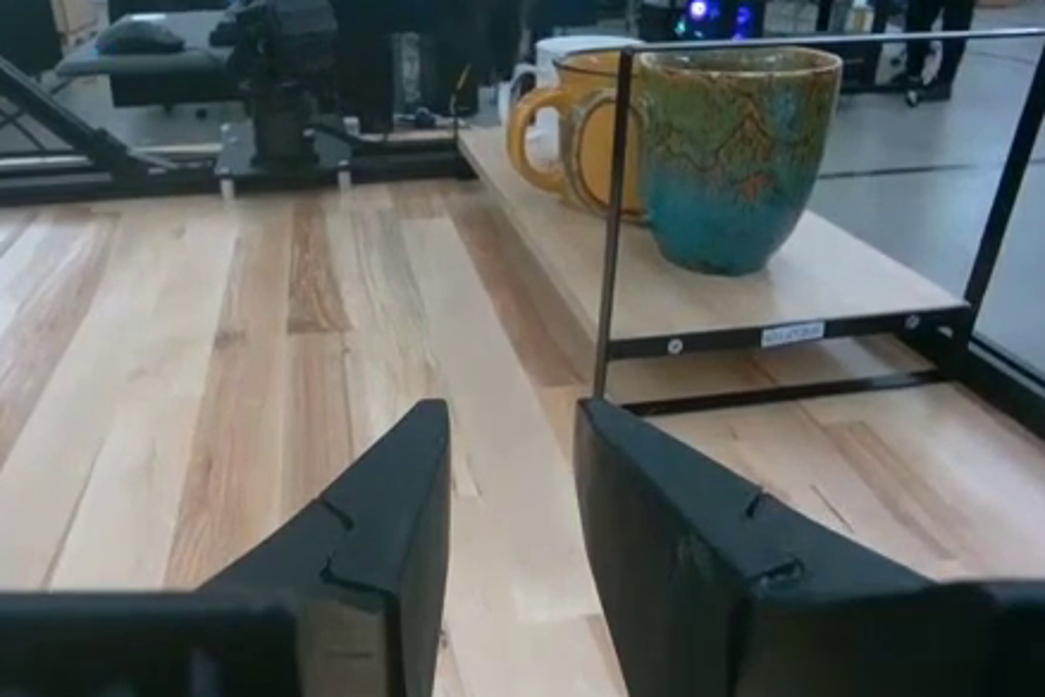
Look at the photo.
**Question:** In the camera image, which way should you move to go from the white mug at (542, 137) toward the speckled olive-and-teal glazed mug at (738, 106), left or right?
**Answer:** Right

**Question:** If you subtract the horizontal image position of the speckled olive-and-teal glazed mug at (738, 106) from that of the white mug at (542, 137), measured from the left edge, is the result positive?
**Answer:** No

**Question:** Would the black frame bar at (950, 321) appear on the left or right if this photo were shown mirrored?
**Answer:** Left

